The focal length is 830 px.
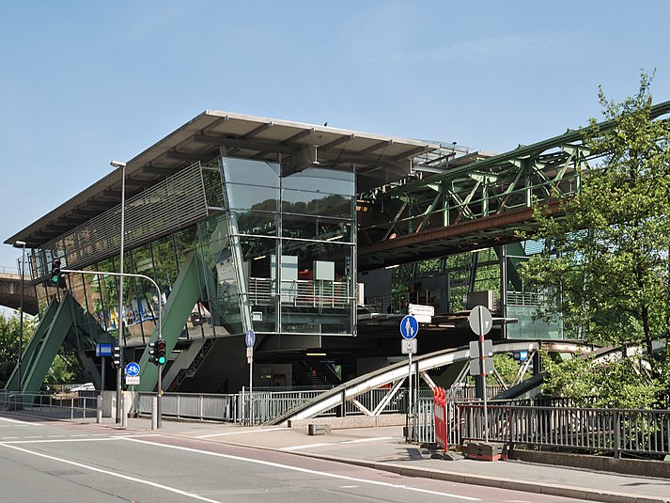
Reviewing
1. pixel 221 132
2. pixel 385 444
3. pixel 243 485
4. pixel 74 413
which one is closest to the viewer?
pixel 243 485

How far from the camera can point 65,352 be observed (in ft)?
210

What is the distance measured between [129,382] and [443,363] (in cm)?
1271

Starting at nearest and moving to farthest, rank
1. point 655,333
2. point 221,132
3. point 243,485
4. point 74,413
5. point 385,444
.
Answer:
point 243,485
point 655,333
point 385,444
point 221,132
point 74,413

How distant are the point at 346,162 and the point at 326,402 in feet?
43.5

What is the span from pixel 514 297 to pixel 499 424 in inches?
991

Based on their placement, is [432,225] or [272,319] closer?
[272,319]

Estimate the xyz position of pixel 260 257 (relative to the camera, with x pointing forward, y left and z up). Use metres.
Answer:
(37.30, 3.34, -0.25)

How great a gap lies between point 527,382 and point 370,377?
24.4 feet

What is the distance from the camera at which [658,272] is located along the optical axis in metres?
18.3

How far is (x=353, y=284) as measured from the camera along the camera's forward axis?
39742 mm

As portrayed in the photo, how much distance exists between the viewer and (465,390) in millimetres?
34931

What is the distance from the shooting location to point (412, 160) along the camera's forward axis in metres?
39.4

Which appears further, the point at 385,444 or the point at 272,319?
the point at 272,319

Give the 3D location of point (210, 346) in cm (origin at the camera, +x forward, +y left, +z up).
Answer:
(4071, 614, -466)

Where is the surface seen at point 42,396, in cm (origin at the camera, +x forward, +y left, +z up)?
(4700, 1653, -819)

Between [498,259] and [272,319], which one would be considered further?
[498,259]

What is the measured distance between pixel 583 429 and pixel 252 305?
72.8ft

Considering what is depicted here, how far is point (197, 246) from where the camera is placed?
131 ft

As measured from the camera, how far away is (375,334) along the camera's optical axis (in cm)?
5022

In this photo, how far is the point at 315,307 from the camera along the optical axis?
38328 mm

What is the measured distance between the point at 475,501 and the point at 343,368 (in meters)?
47.3

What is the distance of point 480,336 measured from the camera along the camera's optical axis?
699 inches
